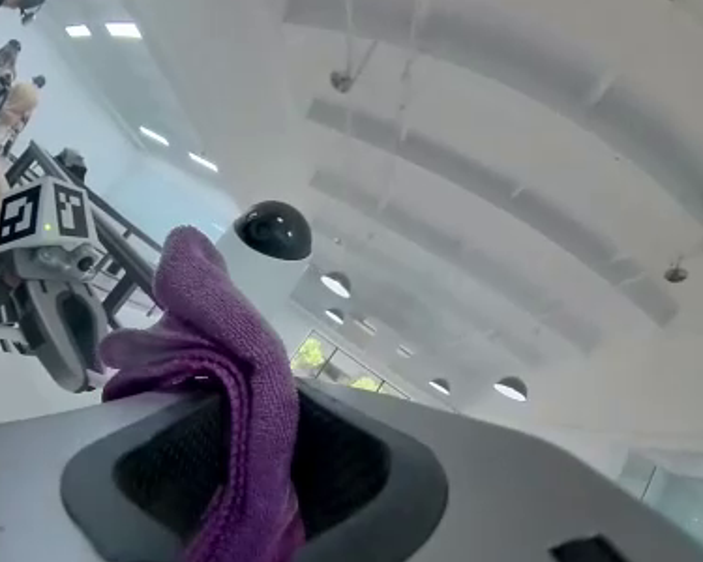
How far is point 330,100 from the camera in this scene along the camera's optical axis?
3367 mm

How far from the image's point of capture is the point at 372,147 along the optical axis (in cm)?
377.4

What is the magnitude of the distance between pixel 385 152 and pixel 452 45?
1812 millimetres

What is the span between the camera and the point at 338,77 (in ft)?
6.552

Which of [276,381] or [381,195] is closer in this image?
[276,381]

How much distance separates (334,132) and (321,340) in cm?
499.2

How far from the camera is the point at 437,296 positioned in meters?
5.781

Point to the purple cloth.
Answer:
[233, 405]

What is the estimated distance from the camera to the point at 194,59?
75.50 inches

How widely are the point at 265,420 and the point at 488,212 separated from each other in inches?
165.08

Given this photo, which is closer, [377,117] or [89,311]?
[89,311]

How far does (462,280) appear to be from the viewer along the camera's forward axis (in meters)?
5.033

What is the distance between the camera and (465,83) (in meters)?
2.353

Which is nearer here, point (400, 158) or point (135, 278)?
point (135, 278)

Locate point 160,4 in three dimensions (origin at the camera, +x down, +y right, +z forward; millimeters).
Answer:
(-2241, -1363, 1257)

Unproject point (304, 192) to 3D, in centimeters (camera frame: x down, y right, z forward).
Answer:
(-177.7, -88.4, 541.8)

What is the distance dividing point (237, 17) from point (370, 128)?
2.144 metres

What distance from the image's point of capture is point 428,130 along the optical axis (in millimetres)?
3142
